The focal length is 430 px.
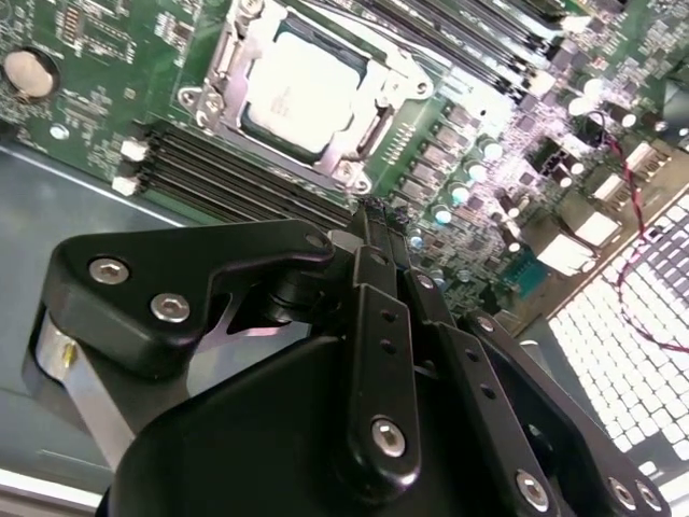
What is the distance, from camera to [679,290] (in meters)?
0.168

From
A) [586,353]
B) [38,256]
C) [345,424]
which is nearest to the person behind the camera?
[345,424]

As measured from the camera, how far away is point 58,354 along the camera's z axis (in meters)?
0.072

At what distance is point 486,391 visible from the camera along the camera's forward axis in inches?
3.32

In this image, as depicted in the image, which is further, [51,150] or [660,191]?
[51,150]

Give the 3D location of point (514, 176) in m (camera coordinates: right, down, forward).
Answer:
(0.088, -0.041, 0.219)

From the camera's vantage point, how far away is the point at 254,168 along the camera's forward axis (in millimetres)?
218

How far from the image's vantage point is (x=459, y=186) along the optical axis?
0.216 m

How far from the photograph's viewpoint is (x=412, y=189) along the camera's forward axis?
21.8 cm

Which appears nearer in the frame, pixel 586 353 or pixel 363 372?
pixel 363 372

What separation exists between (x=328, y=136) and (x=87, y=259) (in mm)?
147

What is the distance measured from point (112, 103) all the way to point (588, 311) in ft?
0.819

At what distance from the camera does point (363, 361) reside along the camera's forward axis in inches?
2.95

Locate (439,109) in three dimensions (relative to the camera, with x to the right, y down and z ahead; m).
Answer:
(0.046, -0.069, 0.201)

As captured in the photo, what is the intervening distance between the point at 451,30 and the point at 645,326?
14.9 cm

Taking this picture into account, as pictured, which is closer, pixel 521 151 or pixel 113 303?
pixel 113 303

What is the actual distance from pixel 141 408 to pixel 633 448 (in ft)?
0.582

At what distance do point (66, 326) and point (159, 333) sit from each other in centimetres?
1.7

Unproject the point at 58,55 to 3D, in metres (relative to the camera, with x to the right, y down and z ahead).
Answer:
(-0.128, -0.091, 0.191)

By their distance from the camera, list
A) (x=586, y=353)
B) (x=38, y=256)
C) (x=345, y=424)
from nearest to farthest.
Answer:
(x=345, y=424), (x=38, y=256), (x=586, y=353)

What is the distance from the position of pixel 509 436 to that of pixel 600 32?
18.7cm

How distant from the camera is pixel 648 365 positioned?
6.60 inches

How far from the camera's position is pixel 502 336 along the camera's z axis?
0.375 ft
